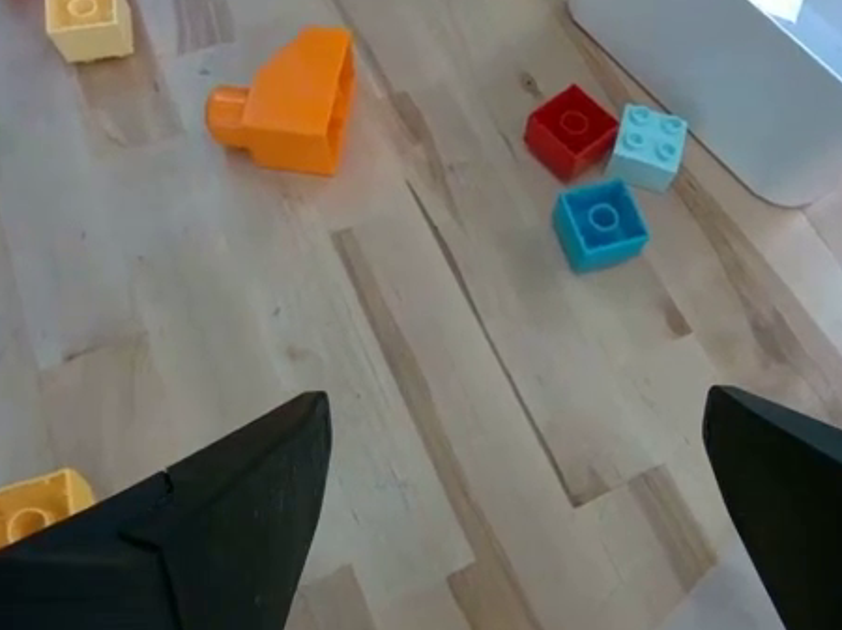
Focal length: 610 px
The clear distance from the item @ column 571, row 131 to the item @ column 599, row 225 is 0.5 inches.
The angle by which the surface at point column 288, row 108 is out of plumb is 90°.
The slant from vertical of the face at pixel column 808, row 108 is 6°.
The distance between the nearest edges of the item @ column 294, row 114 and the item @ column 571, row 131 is 3.3 inches.
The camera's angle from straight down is 22°.
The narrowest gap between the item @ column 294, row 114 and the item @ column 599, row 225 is 4.0 inches.
